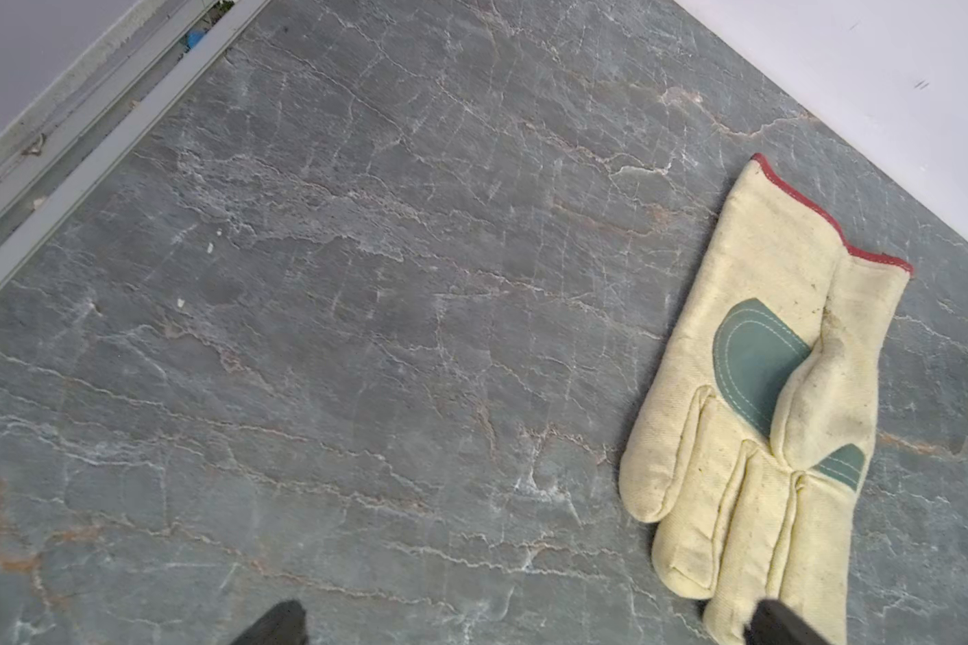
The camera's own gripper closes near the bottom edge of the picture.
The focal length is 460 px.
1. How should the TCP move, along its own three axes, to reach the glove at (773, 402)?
right: 0.137 meters; down: 0.041 meters; forward: 0.151 meters
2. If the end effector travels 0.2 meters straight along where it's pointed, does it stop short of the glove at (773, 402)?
no
